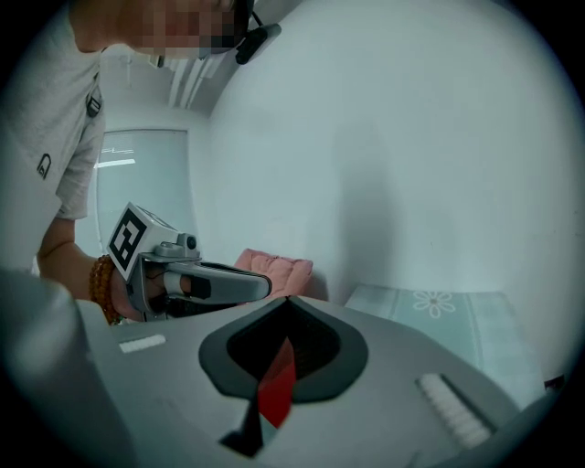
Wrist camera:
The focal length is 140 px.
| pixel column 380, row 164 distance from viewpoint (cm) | 41.6 |
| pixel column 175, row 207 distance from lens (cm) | 121.9 |
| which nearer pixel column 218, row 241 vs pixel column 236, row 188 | pixel column 236, row 188 |
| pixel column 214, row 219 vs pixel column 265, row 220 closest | pixel column 265, row 220 |
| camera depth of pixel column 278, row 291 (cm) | 68.0 |
